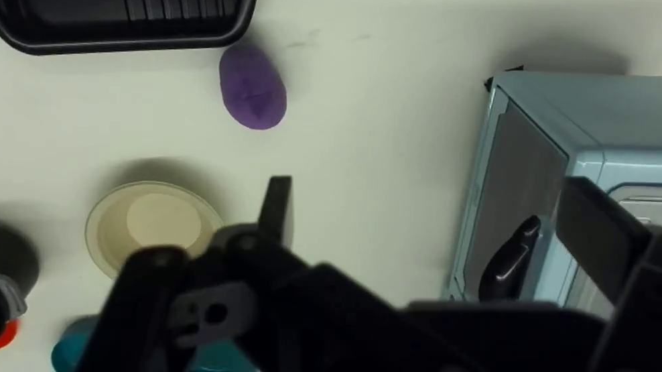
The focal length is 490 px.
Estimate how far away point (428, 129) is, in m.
0.559
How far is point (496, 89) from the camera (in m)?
0.509
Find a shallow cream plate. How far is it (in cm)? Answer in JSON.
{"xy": [150, 213], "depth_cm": 58.2}
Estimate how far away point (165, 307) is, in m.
0.094
